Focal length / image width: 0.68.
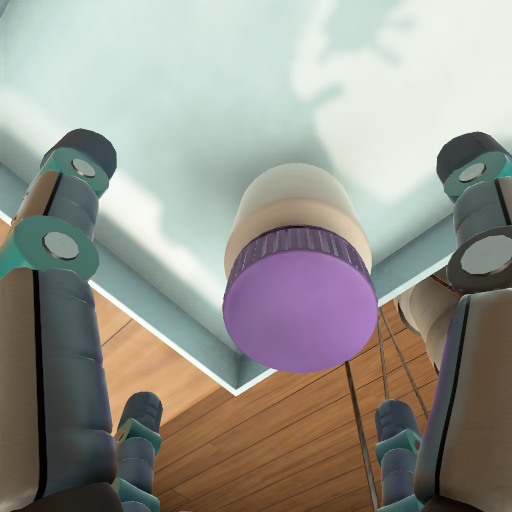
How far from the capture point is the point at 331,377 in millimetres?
1376

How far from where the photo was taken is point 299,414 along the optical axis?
4.894ft

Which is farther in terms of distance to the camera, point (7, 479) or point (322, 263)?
point (322, 263)

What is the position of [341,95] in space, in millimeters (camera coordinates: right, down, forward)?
(53, -100, 221)

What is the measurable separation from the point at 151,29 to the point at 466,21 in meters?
0.180

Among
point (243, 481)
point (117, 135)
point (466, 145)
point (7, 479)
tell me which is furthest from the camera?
point (243, 481)

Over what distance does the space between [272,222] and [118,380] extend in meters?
0.305

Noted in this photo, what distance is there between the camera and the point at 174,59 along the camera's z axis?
0.218 metres

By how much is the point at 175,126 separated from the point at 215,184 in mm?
46

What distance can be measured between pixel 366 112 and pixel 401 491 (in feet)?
0.661

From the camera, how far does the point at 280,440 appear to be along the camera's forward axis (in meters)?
1.584

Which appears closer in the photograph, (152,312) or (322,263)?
(322,263)

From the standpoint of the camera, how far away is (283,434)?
5.125ft

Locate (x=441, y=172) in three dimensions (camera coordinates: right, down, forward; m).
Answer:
(0.048, -0.022, 0.093)

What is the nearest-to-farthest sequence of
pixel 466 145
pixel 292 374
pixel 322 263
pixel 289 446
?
pixel 466 145 < pixel 322 263 < pixel 292 374 < pixel 289 446

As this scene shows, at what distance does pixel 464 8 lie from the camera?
0.196 m

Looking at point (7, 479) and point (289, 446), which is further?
point (289, 446)

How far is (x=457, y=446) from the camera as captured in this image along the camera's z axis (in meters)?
0.042

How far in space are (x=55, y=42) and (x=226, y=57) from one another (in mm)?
106

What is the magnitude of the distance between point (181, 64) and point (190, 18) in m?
0.025

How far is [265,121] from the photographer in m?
0.232

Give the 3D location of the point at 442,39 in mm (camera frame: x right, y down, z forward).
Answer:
(107, -124, 203)

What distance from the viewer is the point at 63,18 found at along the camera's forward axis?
21.2 centimetres
